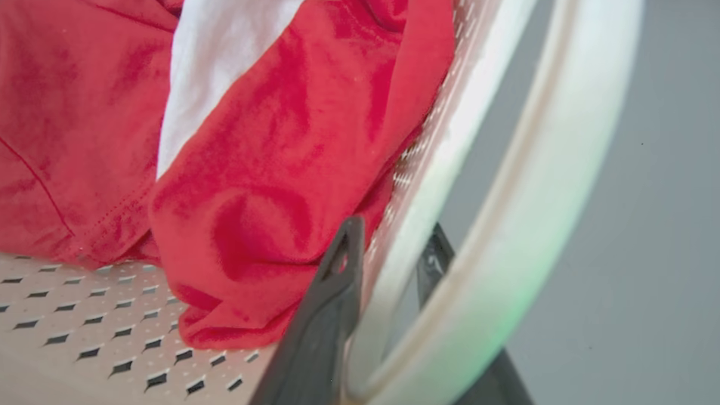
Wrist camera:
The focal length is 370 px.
How far from the camera would you say pixel (113, 152) is? Answer in cm. Number only.

17.2

From where this photo was taken, how far away is pixel (79, 28)? Answer in cm. Number only.

16.7

dist pixel (79, 28) to pixel (641, 85)? Answer in cm. Number only.

53.0

Q: distance between pixel (681, 65) and pixel (113, 152)? Answer in cm. Number only.

57.8

Would pixel (203, 3) be farther from the viewpoint than pixel (681, 65)?

nope

From the viewpoint of this shot, is pixel (641, 85) under 90 centimeters away?

yep

